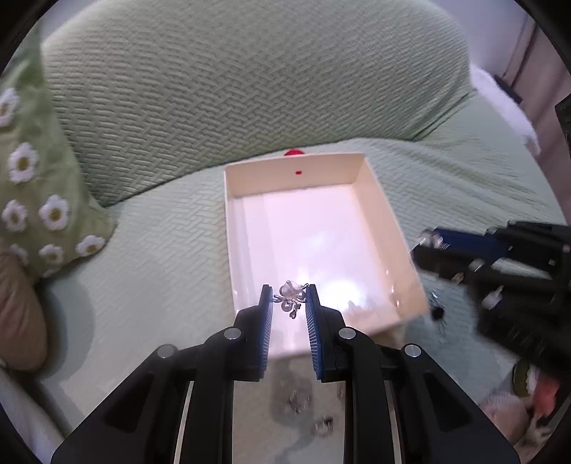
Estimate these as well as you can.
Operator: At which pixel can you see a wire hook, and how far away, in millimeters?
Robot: not found
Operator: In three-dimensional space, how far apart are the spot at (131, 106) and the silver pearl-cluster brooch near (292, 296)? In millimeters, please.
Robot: 305
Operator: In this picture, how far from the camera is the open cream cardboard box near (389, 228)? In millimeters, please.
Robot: 219
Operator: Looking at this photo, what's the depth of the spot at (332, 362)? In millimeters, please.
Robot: 68
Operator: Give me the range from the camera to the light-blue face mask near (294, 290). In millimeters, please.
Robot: not in the image
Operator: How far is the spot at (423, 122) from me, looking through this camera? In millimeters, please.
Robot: 340
